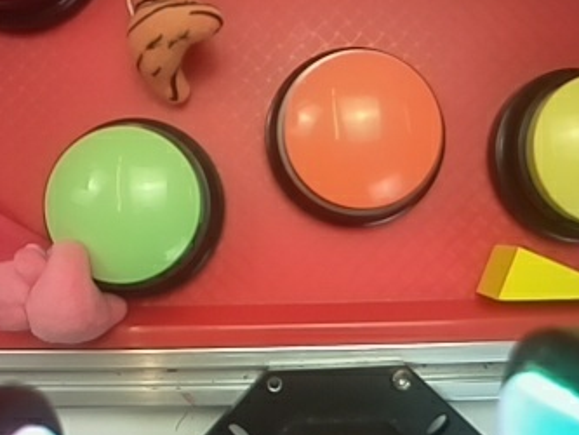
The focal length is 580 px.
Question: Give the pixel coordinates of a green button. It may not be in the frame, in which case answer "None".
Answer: (129,202)

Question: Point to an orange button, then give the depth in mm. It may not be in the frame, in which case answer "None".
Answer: (355,131), 257 millimetres

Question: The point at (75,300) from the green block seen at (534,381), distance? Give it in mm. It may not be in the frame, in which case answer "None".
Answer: None

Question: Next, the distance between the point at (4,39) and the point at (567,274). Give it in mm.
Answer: 305

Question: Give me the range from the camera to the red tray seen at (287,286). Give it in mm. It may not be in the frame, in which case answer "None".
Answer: 287

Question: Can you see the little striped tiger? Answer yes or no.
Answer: yes

